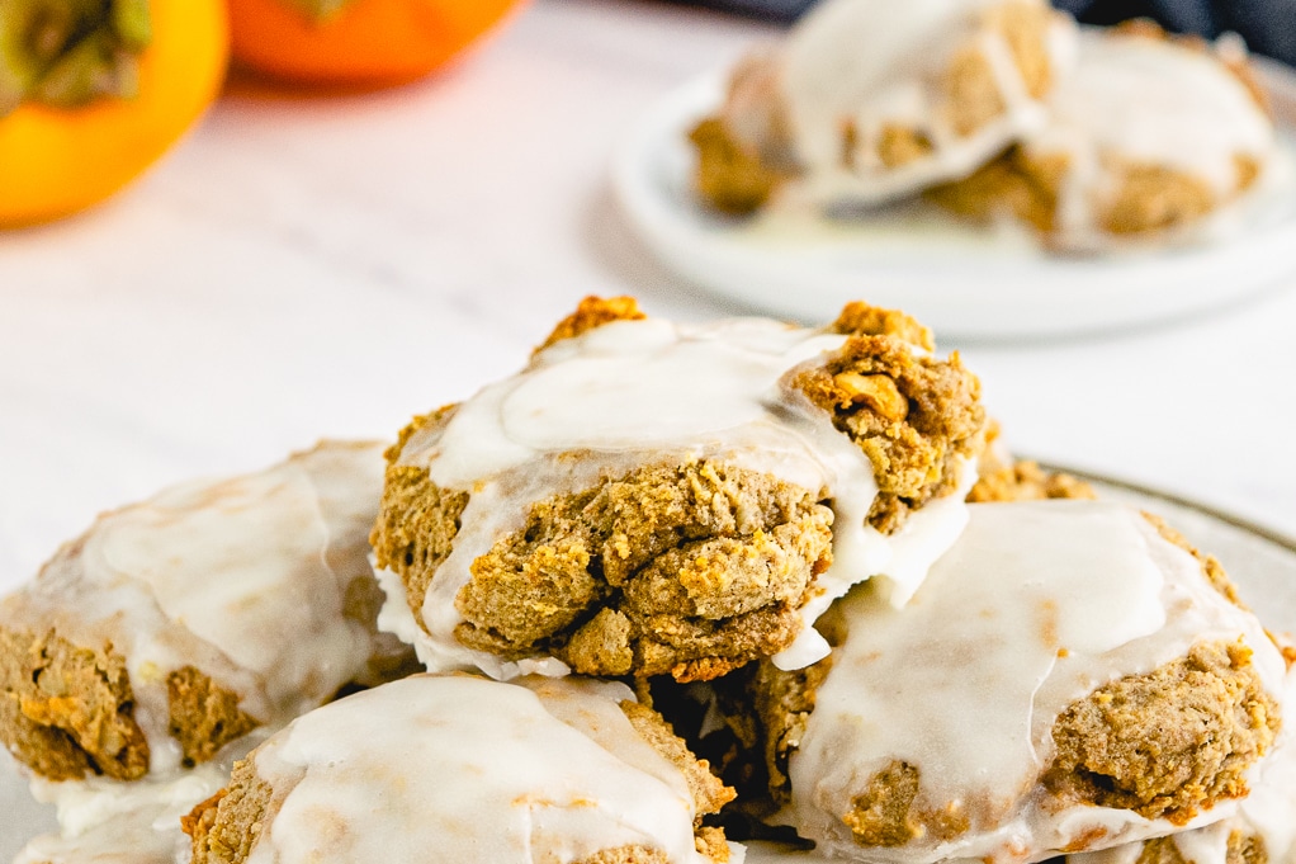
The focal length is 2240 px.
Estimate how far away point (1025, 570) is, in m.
0.25
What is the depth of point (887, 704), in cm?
24.2
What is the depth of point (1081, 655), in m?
0.24
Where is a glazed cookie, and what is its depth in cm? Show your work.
Position in the image: (672, 496)
Opposite edges: (377, 563), (979, 418)
Span in the image = √((979 − 377)² + (563 − 418)²) = 619 px
Physical span ≈ 6.7 cm
Distance from the camera = focal length × physical span / span in the image = 2240 × 6.7 / 619 = 24.2 cm
